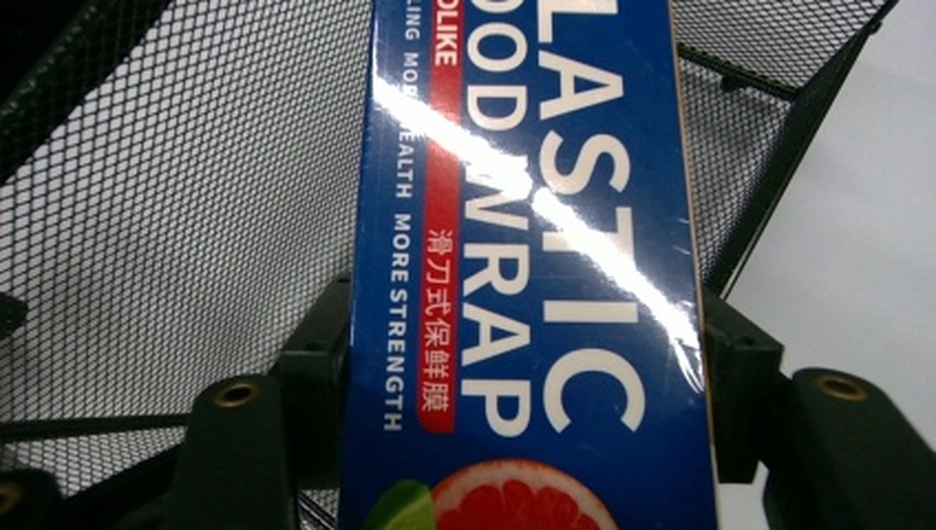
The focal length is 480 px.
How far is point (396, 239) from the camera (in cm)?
6.0
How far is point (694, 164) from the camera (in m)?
0.245
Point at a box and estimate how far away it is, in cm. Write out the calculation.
Location: (528, 411)
Opposite edges: (356, 265), (694, 265)
Size in the image = 694 - 356 = 338 px
Actual size ≈ 4.2 cm
Depth = focal length * actual size / size in the image = 480 * 4.2 / 338 = 6.0 cm
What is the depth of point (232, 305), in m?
0.265
